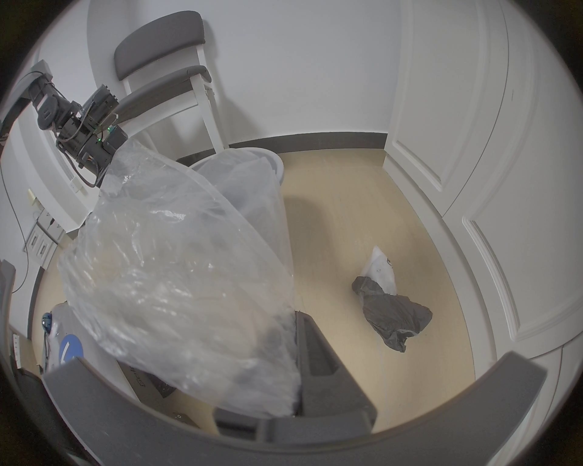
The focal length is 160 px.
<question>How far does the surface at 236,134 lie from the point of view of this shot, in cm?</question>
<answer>That's 68 cm.</answer>
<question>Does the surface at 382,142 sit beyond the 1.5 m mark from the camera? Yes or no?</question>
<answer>no</answer>
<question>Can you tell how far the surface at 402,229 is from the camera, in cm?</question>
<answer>Roughly 42 cm.</answer>
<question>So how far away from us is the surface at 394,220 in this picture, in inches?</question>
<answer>Approximately 17 in.</answer>
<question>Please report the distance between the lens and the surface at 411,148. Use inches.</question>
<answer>I'd say 16 in.</answer>
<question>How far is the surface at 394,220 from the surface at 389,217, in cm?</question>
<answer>Best guess: 2 cm.</answer>
